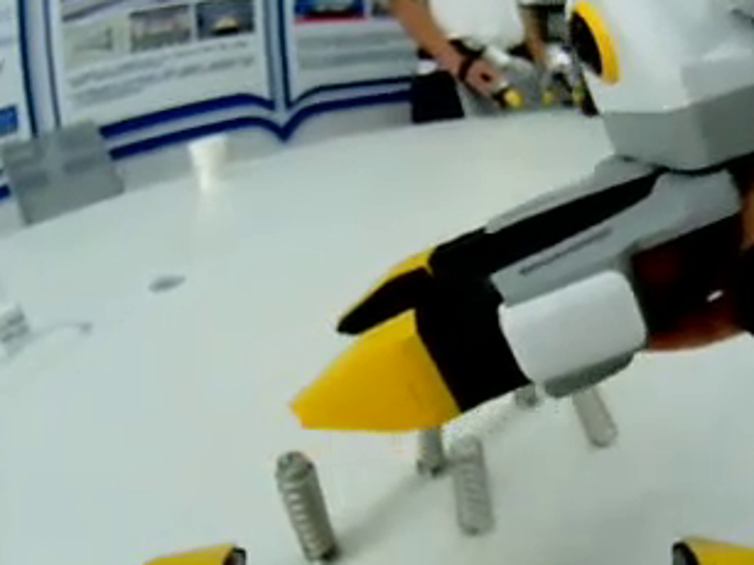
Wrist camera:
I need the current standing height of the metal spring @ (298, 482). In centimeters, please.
5.6 centimeters

